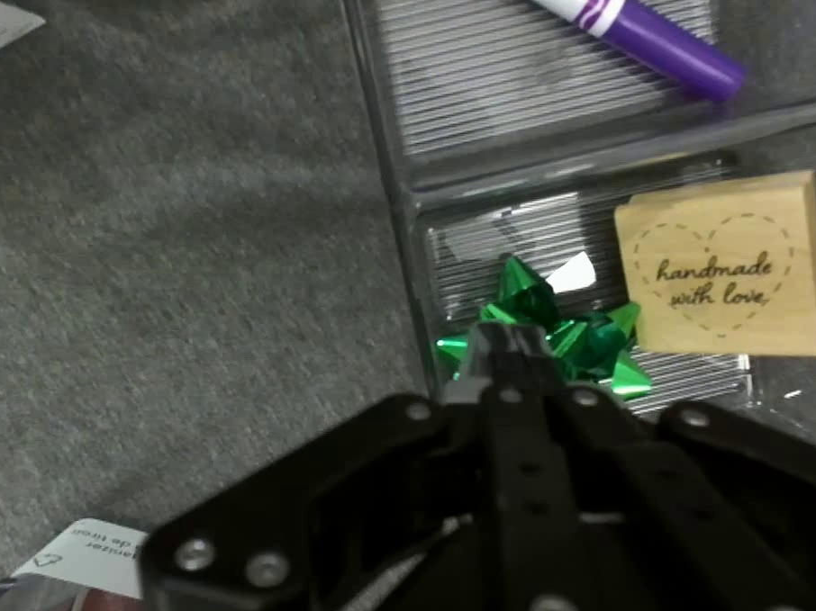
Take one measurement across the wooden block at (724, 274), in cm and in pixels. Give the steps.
Actual span ≈ 5.3 cm
Opposite edges: (713, 182), (734, 354)
Span in the image = √((734 - 713)² + (354 - 182)²) = 173 px
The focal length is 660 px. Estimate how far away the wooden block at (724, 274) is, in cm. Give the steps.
Distance = focal length · actual span / span in the image = 660 · 5.3 / 173 = 20.2 cm
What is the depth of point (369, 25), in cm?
21.5
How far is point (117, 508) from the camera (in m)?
0.24
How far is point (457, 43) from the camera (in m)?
0.22
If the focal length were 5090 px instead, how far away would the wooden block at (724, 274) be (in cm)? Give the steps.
Distance = focal length · actual span / span in the image = 5090 · 5.3 / 173 = 155.9 cm
